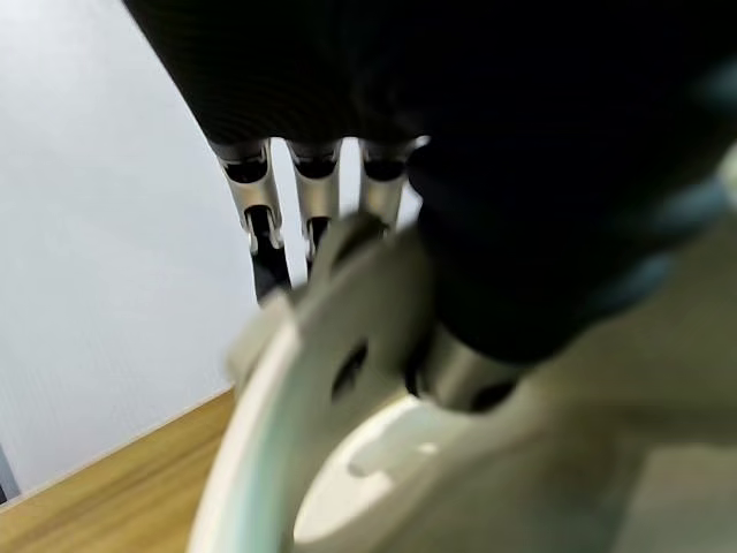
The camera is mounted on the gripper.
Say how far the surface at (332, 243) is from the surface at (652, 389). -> 11.8cm
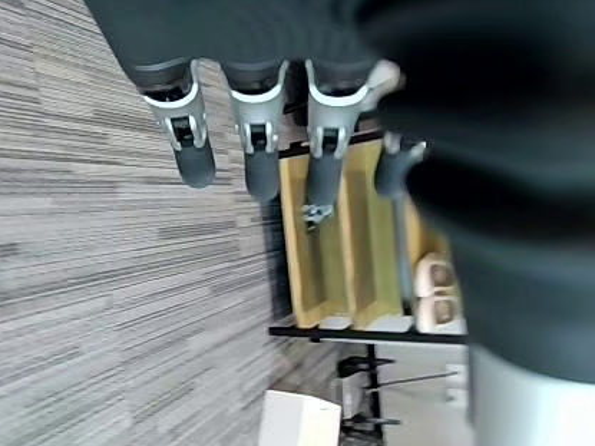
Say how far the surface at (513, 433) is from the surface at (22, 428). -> 85.9cm
